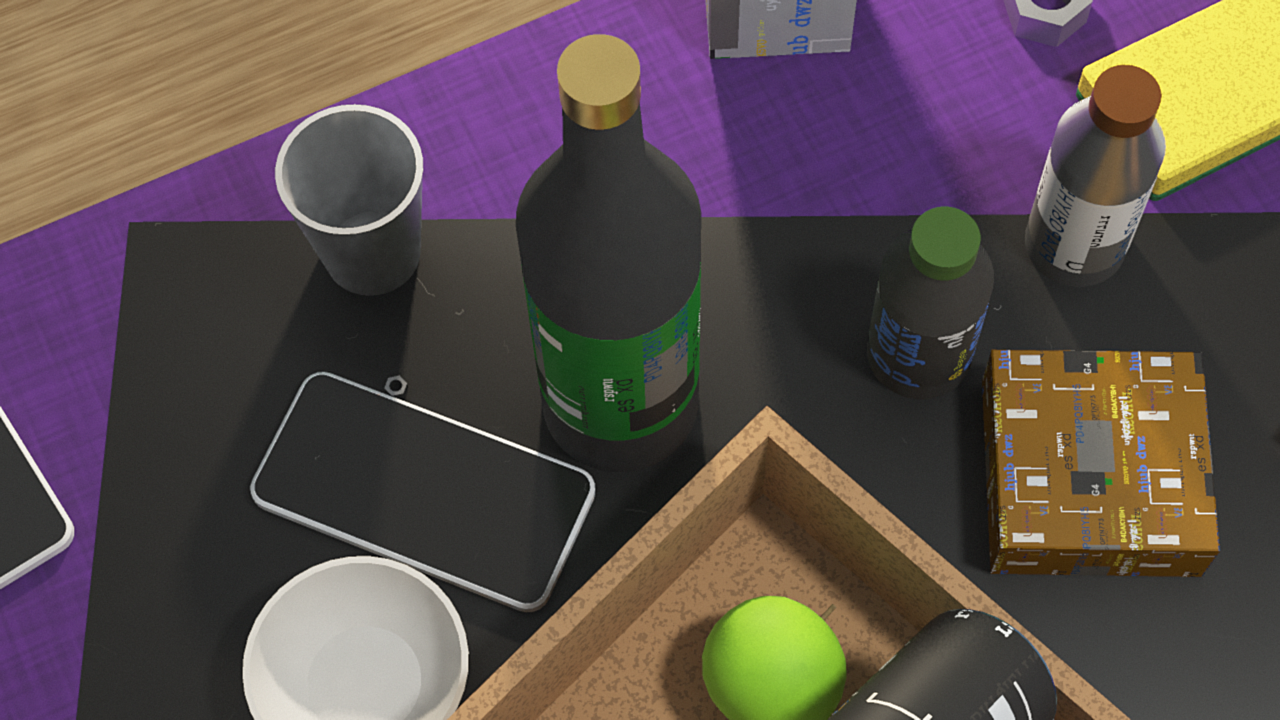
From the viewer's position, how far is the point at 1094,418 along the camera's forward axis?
1026 millimetres

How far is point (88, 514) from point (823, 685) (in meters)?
0.362

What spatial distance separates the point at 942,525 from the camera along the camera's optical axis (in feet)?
3.431

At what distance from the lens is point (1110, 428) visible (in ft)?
3.359

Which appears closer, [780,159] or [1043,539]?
[1043,539]

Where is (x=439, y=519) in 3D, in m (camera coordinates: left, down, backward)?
(0.094, 0.075, -1.043)

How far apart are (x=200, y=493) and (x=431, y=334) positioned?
135mm

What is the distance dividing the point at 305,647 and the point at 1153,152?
446mm

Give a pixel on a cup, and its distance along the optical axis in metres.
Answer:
[353, 190], 1.098 metres

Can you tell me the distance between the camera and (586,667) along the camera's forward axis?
101.4 cm

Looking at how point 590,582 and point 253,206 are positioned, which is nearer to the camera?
point 590,582

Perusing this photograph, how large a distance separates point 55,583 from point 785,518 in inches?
13.55

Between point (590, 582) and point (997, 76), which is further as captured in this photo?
point (997, 76)

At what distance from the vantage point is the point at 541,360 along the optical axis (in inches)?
38.85

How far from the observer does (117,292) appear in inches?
43.48

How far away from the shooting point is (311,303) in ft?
3.607

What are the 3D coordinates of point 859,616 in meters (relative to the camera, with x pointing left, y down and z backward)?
(-0.101, 0.118, -1.025)

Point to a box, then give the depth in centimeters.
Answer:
(1098,463), 101.7 centimeters

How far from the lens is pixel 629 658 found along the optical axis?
40.11 inches
